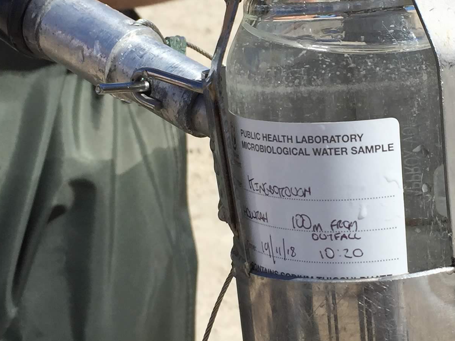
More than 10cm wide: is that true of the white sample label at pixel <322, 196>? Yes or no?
No.
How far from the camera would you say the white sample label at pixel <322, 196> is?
36.7cm.
